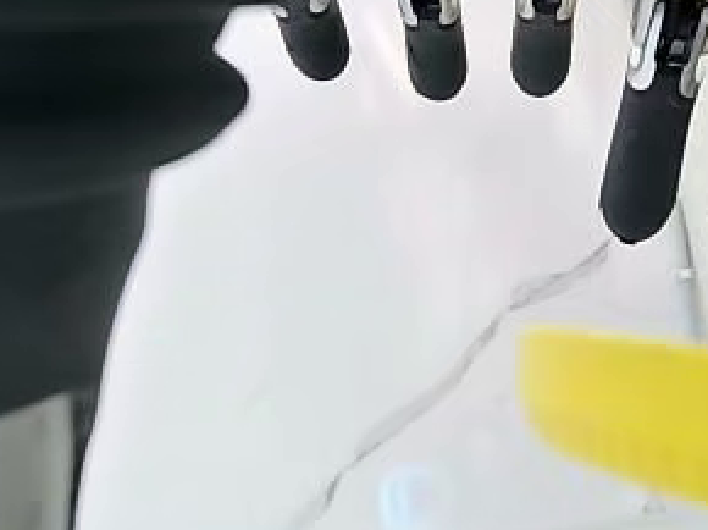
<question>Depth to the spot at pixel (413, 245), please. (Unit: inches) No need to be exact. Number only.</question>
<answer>22</answer>
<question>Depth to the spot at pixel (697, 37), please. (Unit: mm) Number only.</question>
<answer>122</answer>
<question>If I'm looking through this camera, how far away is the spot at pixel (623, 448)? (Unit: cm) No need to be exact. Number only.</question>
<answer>18</answer>
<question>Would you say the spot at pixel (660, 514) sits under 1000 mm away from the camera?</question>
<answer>yes</answer>
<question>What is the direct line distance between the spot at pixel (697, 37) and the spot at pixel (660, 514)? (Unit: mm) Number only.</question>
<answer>448</answer>
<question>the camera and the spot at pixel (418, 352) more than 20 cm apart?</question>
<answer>yes</answer>
